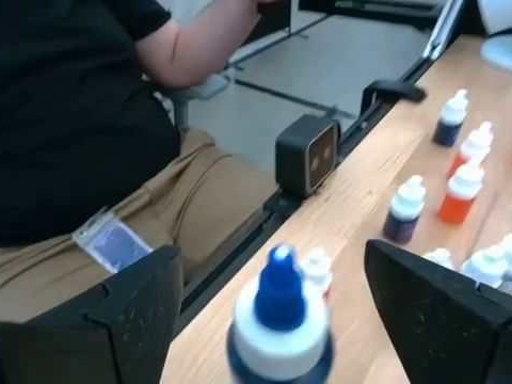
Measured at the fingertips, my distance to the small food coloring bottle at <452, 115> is 259 mm.
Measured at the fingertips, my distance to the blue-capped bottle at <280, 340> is 27 mm.
